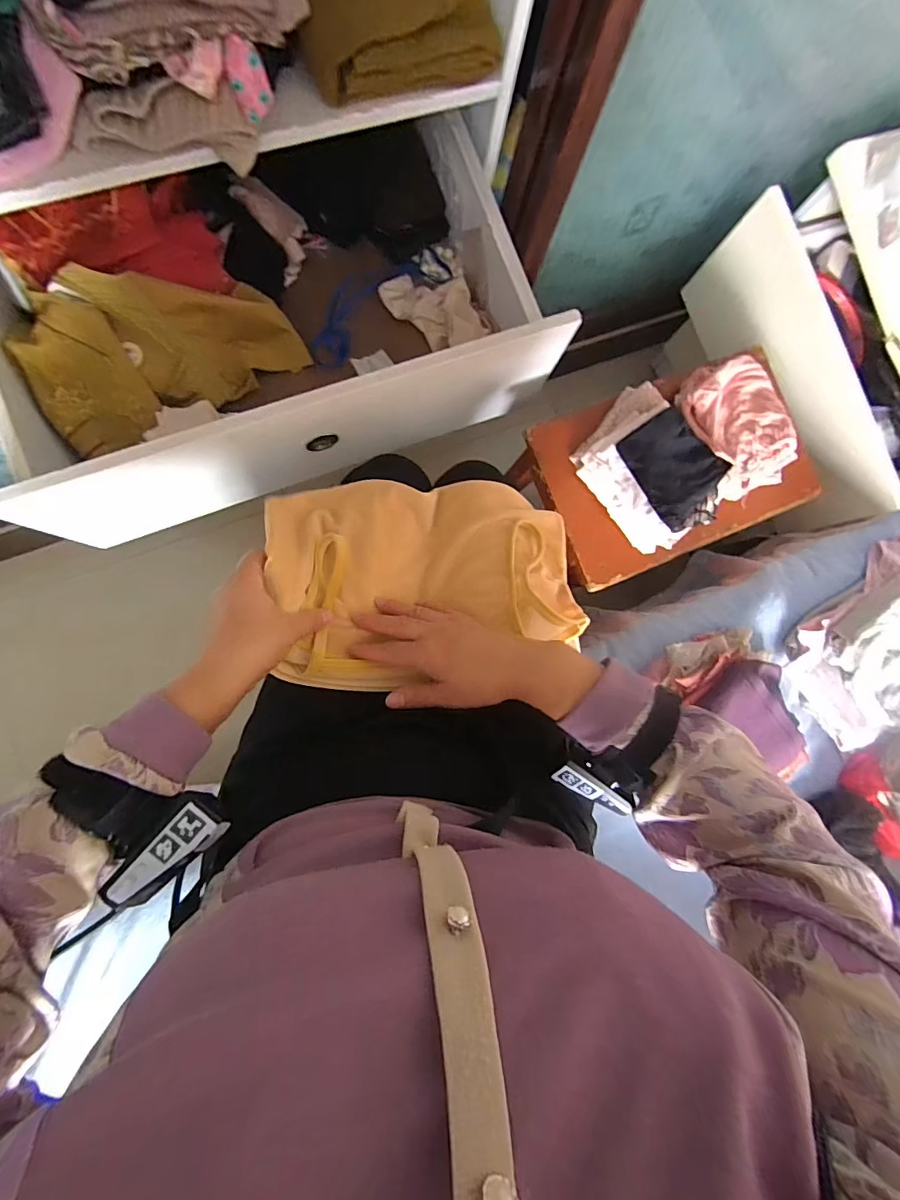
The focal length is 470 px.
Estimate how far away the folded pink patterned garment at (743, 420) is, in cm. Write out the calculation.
Edges: (711, 363), (767, 486)
Physical size ≈ 16.4 cm
Size in the image = sqrt((767 - 711)^2 + (486 - 363)^2) = 135 px
Depth = focal length * physical size / size in the image = 470 * 16.4 / 135 = 57.1 cm
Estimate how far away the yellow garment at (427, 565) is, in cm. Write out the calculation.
Edges: (267, 585), (568, 585)
Physical size ≈ 28.3 cm
Size in the image = 568 - 267 = 301 px
Depth = focal length * physical size / size in the image = 470 * 28.3 / 301 = 44.2 cm
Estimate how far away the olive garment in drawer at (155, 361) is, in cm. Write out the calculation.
Edges: (40, 414), (272, 301)
Physical size ≈ 30.1 cm
Size in the image = sqrt((272 - 40)^2 + (414 - 301)^2) = 258 px
Depth = focal length * physical size / size in the image = 470 * 30.1 / 258 = 54.8 cm
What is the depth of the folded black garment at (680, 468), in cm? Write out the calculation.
Edges: (643, 424), (713, 518)
Physical size ≈ 13.4 cm
Size in the image = sqrt((713 - 643)^2 + (518 - 424)^2) = 117 px
Depth = focal length * physical size / size in the image = 470 * 13.4 / 117 = 53.8 cm
